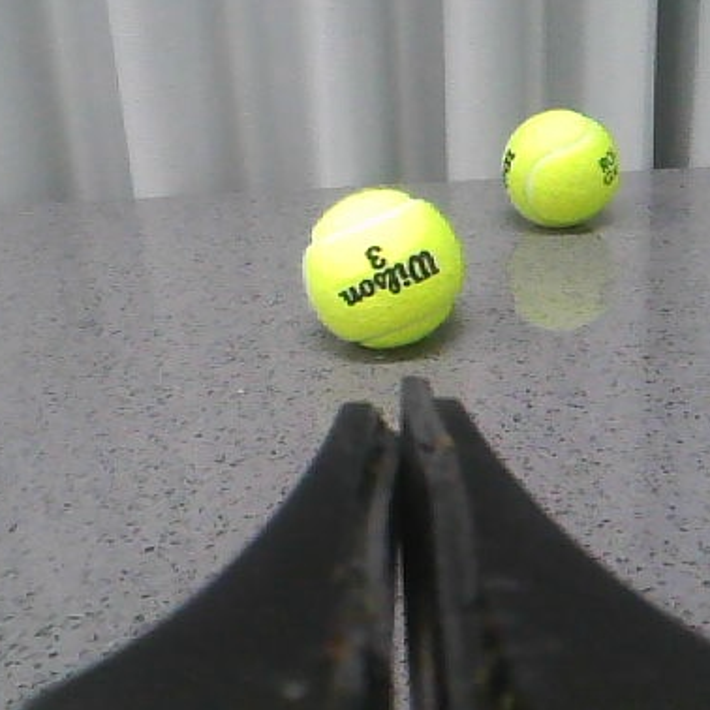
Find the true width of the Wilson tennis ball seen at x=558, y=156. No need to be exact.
7 centimeters.
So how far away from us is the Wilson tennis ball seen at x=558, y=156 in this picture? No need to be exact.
51 centimeters.
